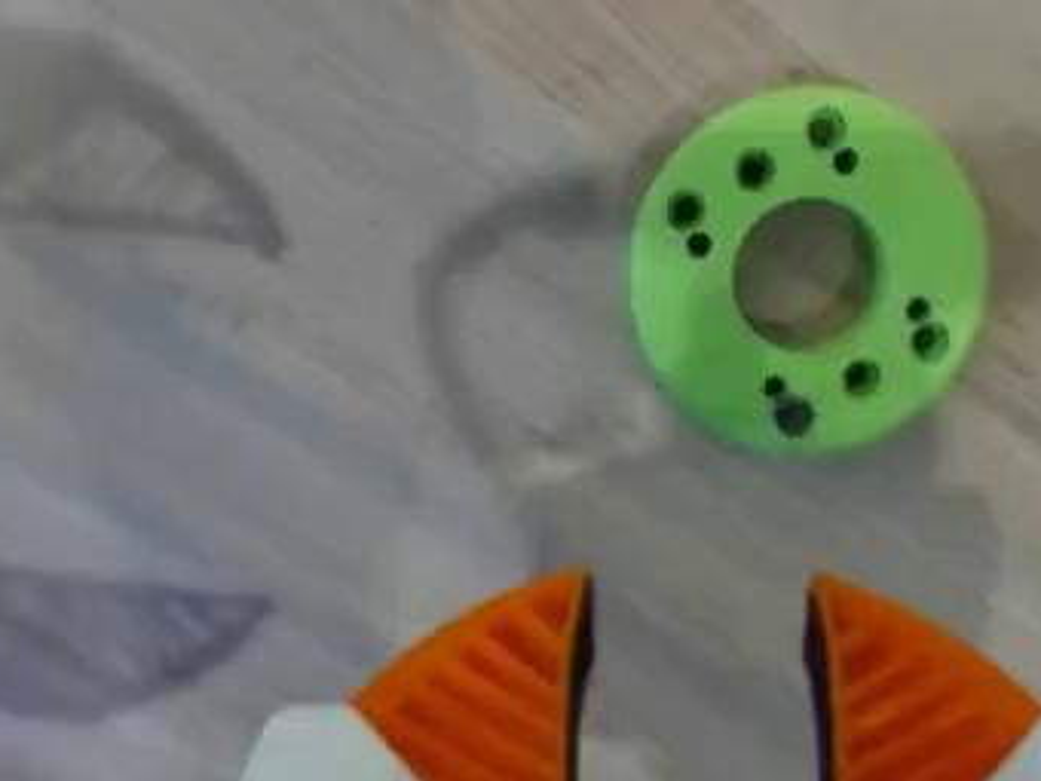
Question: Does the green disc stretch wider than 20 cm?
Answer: no

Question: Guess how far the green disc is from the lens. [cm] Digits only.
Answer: 26.8

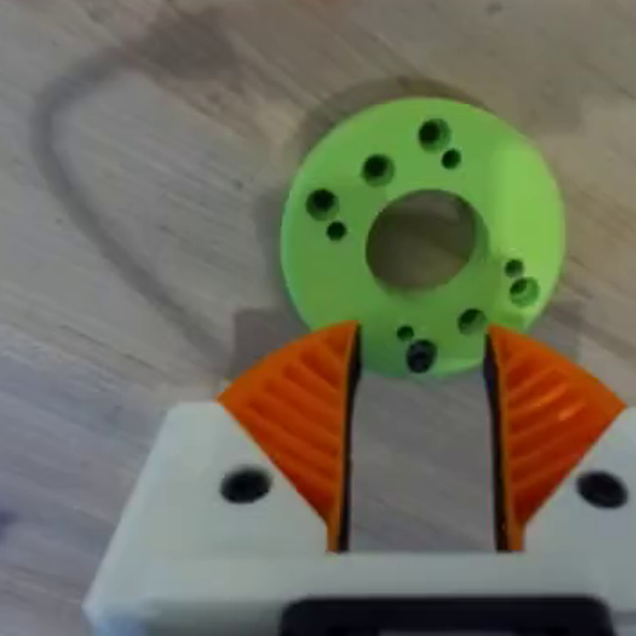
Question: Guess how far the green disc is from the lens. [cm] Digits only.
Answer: 18.9

